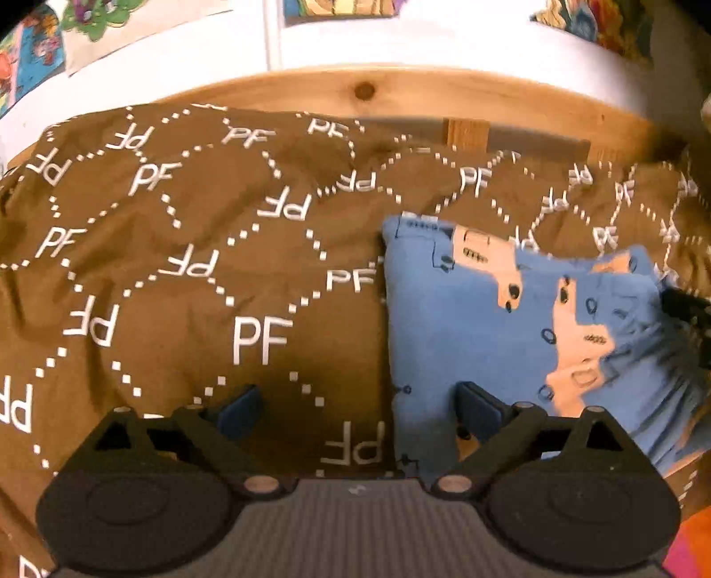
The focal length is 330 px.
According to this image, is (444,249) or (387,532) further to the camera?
(444,249)

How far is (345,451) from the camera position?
0.519ft

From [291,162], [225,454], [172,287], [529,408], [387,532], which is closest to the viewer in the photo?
[387,532]

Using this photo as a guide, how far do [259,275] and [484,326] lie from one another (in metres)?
0.128

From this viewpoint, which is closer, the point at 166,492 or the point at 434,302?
the point at 166,492

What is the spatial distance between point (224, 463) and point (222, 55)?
1.328 feet

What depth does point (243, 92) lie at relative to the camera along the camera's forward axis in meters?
0.255

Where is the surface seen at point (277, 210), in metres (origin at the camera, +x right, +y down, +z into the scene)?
(-0.055, -0.066, 0.210)

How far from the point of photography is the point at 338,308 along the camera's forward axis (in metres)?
0.187

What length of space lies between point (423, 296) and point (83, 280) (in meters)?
0.190

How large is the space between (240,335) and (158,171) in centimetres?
12.9

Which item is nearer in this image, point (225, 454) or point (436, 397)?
point (225, 454)

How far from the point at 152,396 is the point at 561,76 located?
525 millimetres

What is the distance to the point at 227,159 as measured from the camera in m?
0.195

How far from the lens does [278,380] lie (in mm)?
162

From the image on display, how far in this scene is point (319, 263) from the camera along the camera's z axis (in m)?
0.210

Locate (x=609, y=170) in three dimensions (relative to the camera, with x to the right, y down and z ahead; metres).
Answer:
(0.286, -0.158, 0.268)

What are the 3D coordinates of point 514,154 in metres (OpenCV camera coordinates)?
(0.159, -0.158, 0.284)

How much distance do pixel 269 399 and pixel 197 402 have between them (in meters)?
0.038

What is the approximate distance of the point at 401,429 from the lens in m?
0.137

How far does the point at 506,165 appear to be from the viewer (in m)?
0.275

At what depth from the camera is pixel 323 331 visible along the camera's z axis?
0.581ft

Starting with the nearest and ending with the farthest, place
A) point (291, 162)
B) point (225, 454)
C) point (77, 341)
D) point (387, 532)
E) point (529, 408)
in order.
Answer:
point (387, 532)
point (225, 454)
point (529, 408)
point (77, 341)
point (291, 162)
